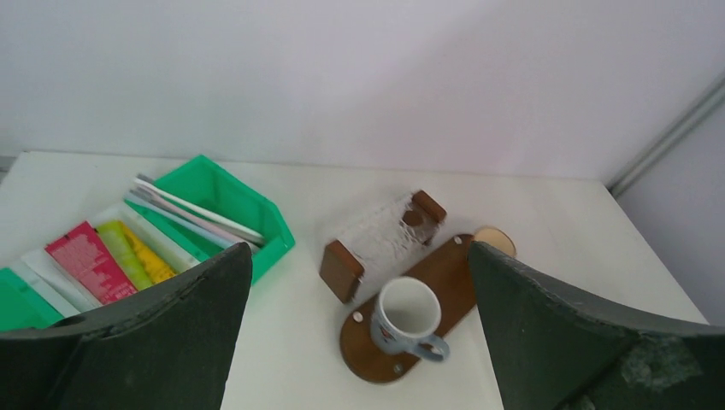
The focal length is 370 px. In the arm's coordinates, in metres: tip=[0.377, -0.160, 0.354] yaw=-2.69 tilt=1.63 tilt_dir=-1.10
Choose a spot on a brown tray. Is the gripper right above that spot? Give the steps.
Brown tray: pixel (449, 269)
Spot straight below the gripper: below the picture
Error right in the picture ≈ 0.205 m
Error up in the picture ≈ 0.218 m
Picture right, in the arm's axes = (cos(yaw), sin(yaw)) = (cos(-2.69), sin(-2.69)) = (-0.900, -0.436)
Picture up, in the arm's axes = (-sin(yaw), cos(yaw)) = (0.436, -0.900)
Move = error right × picture right + error up × picture up = 0.205 × (-0.900, -0.436) + 0.218 × (0.436, -0.900) = (-0.089, -0.286) m
New position = tip + move = (0.377, -0.160) + (-0.089, -0.286) = (0.288, -0.446) m
Distance to move = √((-0.089)² + (-0.286)²) = 0.300 m
Lined up (within 0.02 m)? 0.300 ≥ 0.02, so no
